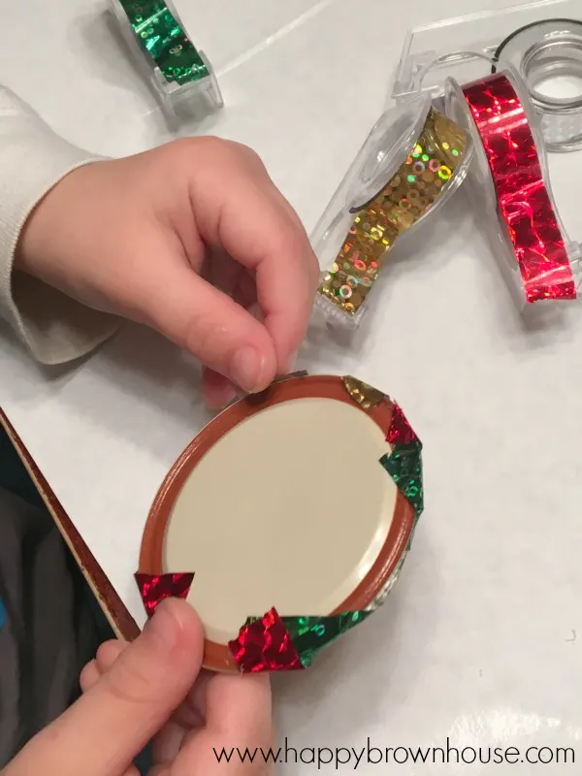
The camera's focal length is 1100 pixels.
the mason jar lid ornament at <287, 520>, width
Use centimeters. A rough figure will do. Maybe 7 centimetres.
Is the breadth of the gold holographic washi tape roll at <395, 210> smaller than 2.5 centimetres? Return a boolean. True
Edge to edge, how wide is the clear plastic tape dispenser at <385, 202>, in centimeters? A rough figure will do. That'd be about 2 centimetres.
Tell me the distance from the viewpoint to the green holographic washi tape piece at <319, 631>. Use centimeters. A rough figure will do. The depth is 22 centimetres.
What's the depth to the clear plastic tape dispenser at <385, 202>, in centimeters? A rough figure will do. That's 29 centimetres.
What's the camera depth reading for the gold holographic washi tape roll at <395, 210>, in centimeters? A rough figure will do. I'd estimate 29 centimetres.
